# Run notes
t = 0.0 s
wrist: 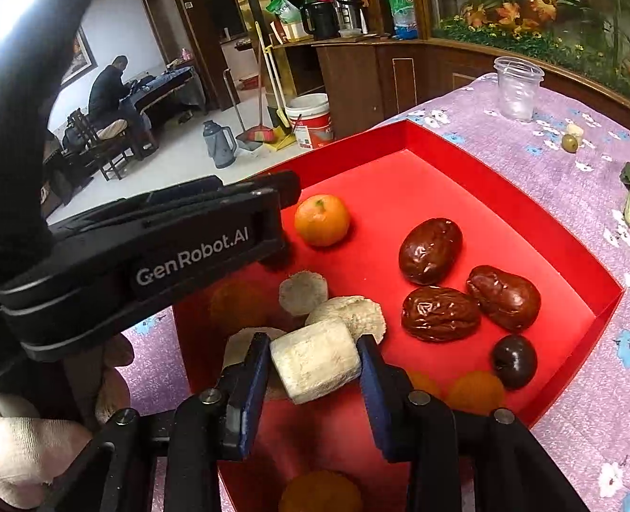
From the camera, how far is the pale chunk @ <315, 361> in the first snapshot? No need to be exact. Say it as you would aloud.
ten centimetres

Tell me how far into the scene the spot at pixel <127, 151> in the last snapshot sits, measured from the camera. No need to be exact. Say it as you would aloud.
two hundred ninety-one centimetres

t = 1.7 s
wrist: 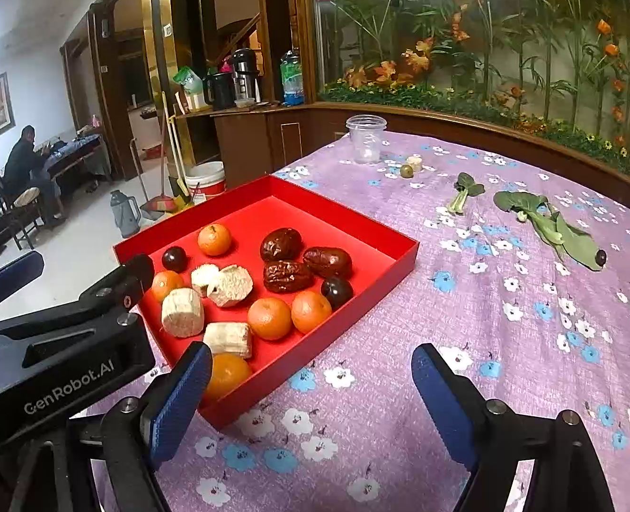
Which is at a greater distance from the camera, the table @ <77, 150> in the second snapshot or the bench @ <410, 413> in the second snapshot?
the table

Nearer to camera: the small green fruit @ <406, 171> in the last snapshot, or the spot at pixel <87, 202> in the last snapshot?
the small green fruit @ <406, 171> in the last snapshot

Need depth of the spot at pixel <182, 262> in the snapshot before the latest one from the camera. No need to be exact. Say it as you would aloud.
six centimetres

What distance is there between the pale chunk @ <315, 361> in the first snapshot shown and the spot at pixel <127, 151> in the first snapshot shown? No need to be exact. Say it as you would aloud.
three hundred ninety centimetres

